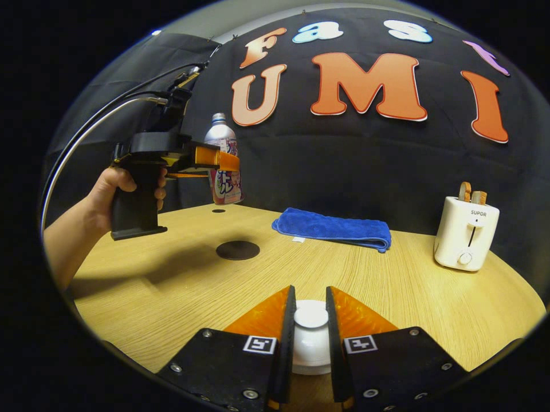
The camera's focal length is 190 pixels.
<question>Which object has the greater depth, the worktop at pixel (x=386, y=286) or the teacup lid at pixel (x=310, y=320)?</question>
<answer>The worktop.</answer>
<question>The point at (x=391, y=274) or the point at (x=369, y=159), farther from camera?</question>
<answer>The point at (x=369, y=159).</answer>
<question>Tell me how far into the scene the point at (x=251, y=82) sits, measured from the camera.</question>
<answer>64.1 cm.</answer>
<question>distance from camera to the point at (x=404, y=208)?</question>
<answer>45.8 cm.</answer>
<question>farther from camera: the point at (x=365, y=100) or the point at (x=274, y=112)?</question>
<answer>The point at (x=274, y=112).</answer>
